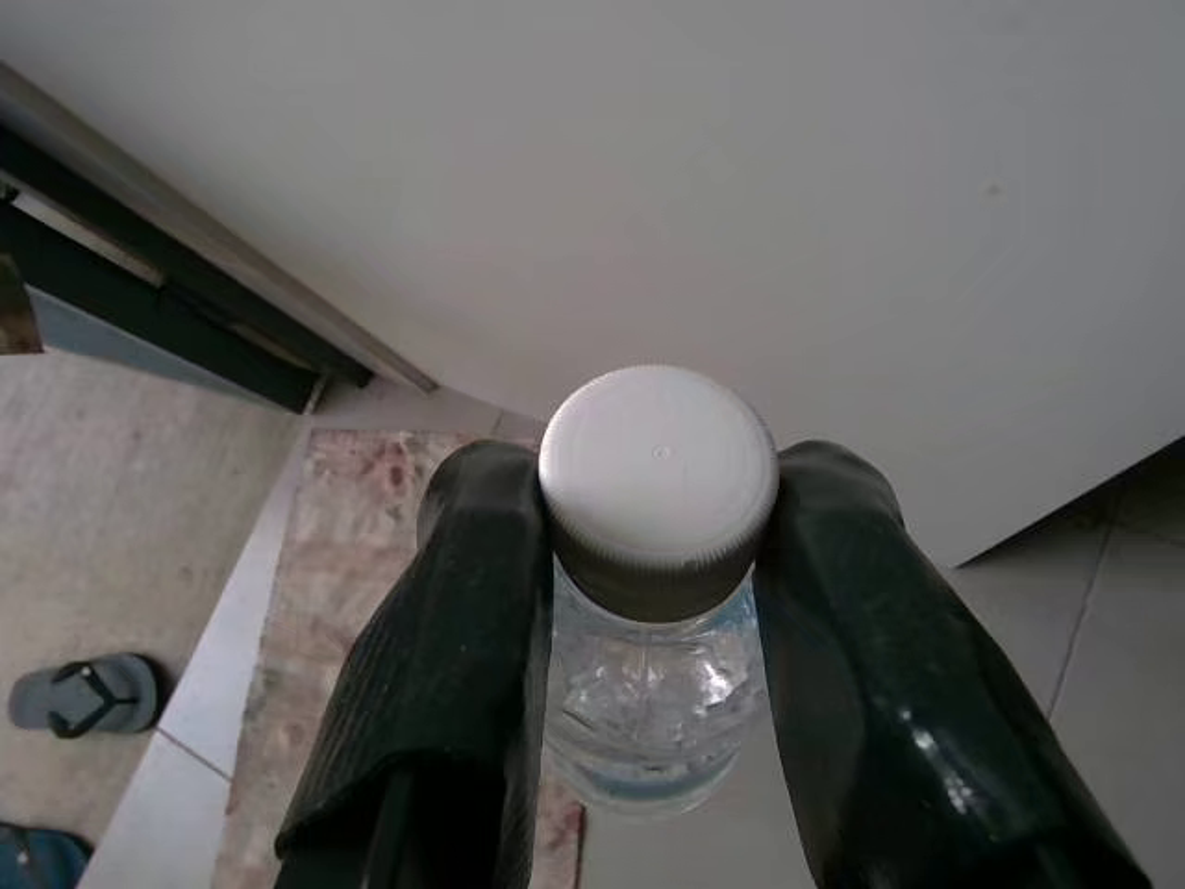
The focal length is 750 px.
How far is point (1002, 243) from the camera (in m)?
0.212
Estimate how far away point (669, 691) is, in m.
0.113
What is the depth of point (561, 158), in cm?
25.5
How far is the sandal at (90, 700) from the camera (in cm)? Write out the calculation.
Physical span: about 8.9 cm
Opposite edges: (88, 660), (93, 732)
Apparent span = sqrt((93 - 88)^2 + (732 - 660)^2) = 72 px
Depth = focal length * physical span / apparent span = 750 * 8.9 / 72 = 92.7 cm
